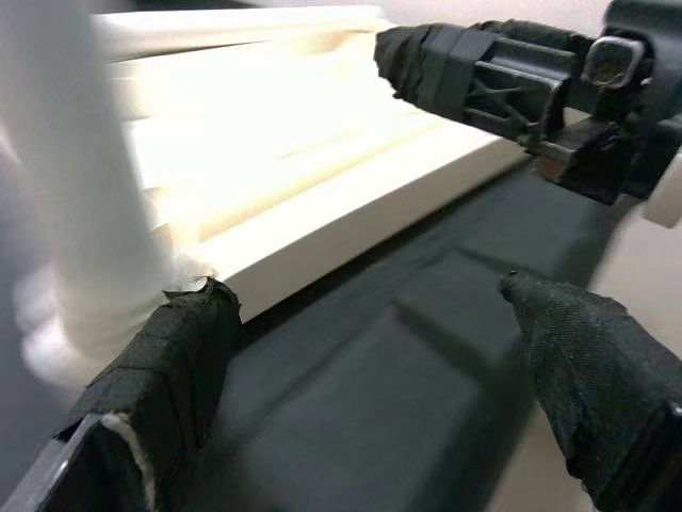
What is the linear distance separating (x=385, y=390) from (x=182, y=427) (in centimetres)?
11.6

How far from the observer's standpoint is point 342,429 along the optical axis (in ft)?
0.534

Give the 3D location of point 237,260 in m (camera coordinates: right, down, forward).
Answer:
(-0.040, 0.001, 0.167)

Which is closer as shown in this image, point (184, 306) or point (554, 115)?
point (184, 306)

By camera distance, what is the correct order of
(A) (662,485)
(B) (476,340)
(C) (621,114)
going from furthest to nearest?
(B) (476,340) → (C) (621,114) → (A) (662,485)

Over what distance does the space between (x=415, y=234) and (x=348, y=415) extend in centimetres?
12.3

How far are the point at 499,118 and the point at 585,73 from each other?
0.026 metres

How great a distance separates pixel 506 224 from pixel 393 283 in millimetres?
101

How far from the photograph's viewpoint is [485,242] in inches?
10.20

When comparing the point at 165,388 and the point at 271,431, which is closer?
the point at 165,388

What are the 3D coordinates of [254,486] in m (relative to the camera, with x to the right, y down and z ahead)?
(-0.029, 0.076, 0.143)

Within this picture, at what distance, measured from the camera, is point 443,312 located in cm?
21.3

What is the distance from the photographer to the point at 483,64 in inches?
5.26

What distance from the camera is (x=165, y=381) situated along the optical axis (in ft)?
0.222

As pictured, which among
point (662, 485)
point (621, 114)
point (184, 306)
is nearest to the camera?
point (662, 485)

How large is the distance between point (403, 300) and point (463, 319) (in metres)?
0.030

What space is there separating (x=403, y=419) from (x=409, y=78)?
0.128 m

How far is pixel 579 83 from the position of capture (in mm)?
129

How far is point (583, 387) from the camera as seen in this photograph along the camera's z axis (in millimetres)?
74

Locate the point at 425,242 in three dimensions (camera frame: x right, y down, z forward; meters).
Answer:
(0.049, -0.009, 0.252)

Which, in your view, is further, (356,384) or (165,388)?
(356,384)

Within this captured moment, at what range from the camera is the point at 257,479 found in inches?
5.71

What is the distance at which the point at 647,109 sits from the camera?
11.9 centimetres
